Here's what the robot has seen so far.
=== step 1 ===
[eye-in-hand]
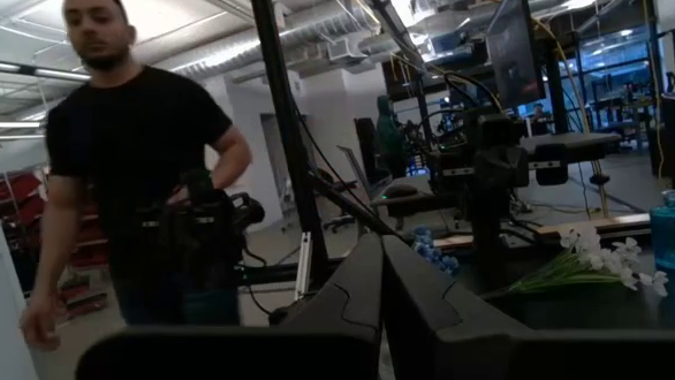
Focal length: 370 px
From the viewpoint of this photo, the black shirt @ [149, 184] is 104.9 centimeters away.
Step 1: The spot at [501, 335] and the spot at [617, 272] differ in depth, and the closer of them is the spot at [501, 335].
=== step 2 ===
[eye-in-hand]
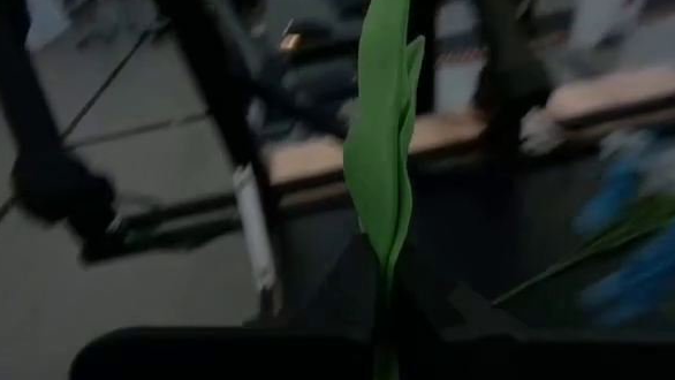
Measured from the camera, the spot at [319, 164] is 59.1 centimeters away.
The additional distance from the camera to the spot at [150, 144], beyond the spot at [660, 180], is 190.2 centimeters.
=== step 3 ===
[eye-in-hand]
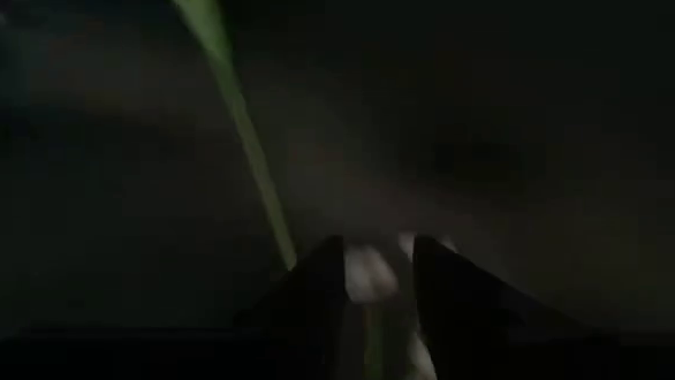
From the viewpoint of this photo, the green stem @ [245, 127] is 26.8 centimeters away.
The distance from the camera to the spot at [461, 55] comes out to 21.8 centimeters.
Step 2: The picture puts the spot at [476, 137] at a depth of 56.2 centimeters.
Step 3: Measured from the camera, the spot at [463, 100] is 22.1 centimeters away.
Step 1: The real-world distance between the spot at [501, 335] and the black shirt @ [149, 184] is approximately 114.3 centimeters.
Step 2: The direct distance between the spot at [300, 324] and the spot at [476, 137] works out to 55.5 centimeters.
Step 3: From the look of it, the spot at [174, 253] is 30.4 centimeters from the camera.
